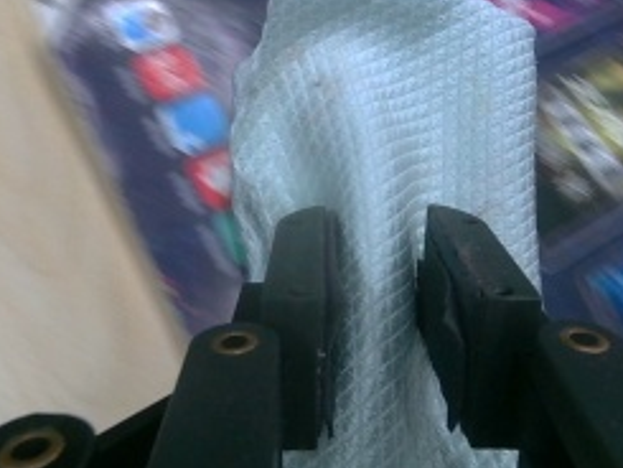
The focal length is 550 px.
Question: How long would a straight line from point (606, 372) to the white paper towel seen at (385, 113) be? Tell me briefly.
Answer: Just about 5.6 cm.

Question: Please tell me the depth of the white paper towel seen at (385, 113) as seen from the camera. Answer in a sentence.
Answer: The camera is 9.7 cm from the white paper towel seen at (385, 113).

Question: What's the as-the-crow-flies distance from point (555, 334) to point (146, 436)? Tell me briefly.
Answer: About 5.0 cm.

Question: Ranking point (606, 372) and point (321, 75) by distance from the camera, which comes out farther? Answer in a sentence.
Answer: Point (321, 75) is further.

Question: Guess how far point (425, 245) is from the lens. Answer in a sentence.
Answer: The camera is 8.9 cm from point (425, 245).

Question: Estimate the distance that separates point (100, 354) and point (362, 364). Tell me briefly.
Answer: Around 5.9 cm, point to point.

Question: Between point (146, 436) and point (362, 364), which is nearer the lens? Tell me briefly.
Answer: Going with point (146, 436).

